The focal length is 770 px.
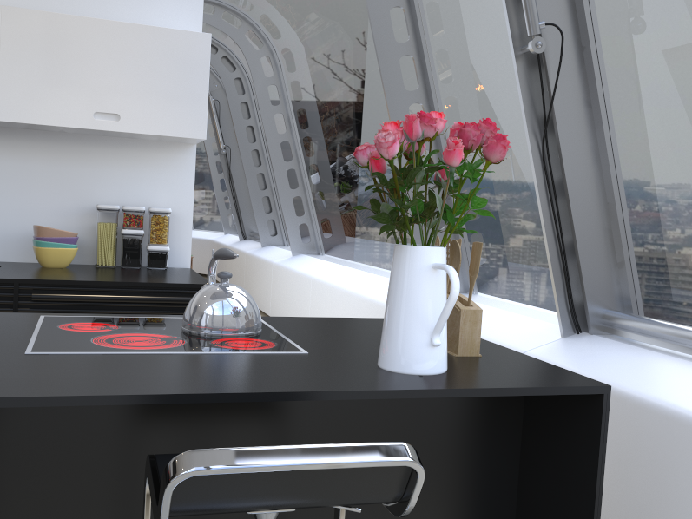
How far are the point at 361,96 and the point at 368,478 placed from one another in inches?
199

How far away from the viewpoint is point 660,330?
3.06 meters

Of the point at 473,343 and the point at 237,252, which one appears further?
the point at 237,252

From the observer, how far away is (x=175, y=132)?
3.75 meters

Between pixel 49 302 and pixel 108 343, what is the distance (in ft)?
4.85

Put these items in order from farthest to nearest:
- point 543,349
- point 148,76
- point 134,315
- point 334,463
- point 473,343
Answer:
point 148,76 > point 543,349 > point 134,315 > point 473,343 > point 334,463

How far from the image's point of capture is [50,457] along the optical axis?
1.67 meters

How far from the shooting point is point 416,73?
479 centimetres

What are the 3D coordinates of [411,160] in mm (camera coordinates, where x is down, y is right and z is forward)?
(-228, 152, 1766)

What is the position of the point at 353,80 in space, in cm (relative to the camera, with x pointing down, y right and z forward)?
(-141, 6, 606)

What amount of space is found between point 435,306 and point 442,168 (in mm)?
325

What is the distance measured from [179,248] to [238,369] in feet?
8.44

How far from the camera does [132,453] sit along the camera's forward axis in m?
1.72

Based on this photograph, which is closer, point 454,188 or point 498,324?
point 454,188

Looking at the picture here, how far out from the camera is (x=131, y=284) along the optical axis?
129 inches

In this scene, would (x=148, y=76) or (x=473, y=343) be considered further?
(x=148, y=76)

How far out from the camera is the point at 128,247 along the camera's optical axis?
389 centimetres

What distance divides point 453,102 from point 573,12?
1.36 m

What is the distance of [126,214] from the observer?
12.7ft

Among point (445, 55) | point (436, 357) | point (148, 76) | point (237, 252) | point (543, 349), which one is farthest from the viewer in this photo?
point (237, 252)

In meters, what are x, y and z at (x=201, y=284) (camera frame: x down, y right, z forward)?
(0.11, -0.63, 3.37)

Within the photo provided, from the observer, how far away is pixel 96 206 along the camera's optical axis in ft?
12.6

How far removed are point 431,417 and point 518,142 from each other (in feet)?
7.83
